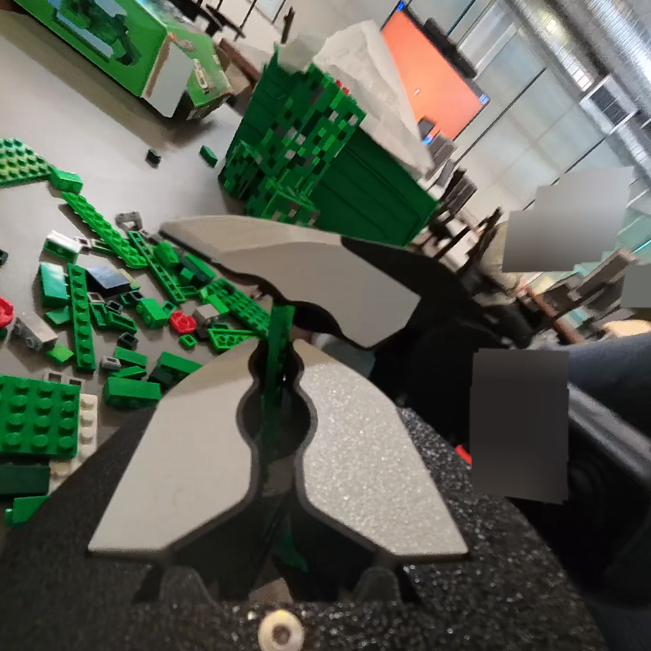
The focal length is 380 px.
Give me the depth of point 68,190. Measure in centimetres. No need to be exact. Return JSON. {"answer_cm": 24}
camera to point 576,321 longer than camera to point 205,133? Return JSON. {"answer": true}
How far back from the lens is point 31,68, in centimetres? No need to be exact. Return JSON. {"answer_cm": 33}
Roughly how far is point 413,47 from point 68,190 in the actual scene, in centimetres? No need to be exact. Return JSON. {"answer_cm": 635}
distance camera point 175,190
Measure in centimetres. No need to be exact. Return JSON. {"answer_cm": 36}
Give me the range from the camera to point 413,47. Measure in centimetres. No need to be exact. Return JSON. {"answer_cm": 551}
